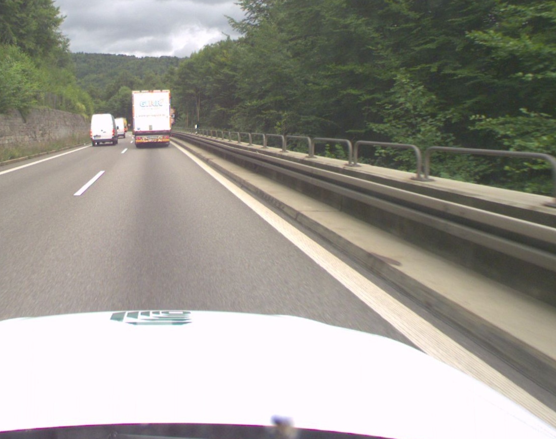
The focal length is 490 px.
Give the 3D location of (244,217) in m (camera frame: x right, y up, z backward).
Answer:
(-0.60, 0.02, -8.26)

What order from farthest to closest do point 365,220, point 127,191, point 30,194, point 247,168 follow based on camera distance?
point 247,168 → point 127,191 → point 30,194 → point 365,220

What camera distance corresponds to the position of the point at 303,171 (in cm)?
1007

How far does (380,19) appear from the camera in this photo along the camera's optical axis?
2233 cm

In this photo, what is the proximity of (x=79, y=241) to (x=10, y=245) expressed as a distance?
0.90 m

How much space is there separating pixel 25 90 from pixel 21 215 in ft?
75.4

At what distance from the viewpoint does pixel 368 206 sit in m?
7.47

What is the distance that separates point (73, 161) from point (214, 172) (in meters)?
8.53

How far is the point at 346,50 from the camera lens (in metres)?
23.2

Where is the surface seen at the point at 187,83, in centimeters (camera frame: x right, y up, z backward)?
(-1197, 1757, -6337)

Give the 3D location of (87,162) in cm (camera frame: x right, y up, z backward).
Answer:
(-808, 222, -1978)

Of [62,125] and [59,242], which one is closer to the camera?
[59,242]

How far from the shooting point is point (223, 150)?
1972cm

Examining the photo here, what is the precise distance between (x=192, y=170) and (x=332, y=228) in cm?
1017

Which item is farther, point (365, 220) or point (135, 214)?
point (135, 214)

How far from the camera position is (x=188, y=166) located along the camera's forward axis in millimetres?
18019

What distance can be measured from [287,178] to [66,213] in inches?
200

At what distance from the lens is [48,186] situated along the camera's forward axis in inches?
451

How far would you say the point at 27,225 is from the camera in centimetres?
700

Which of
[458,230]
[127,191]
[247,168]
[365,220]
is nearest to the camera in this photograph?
[458,230]

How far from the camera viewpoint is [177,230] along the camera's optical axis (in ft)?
23.4

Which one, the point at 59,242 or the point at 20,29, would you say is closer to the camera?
the point at 59,242

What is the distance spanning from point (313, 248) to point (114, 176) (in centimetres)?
960
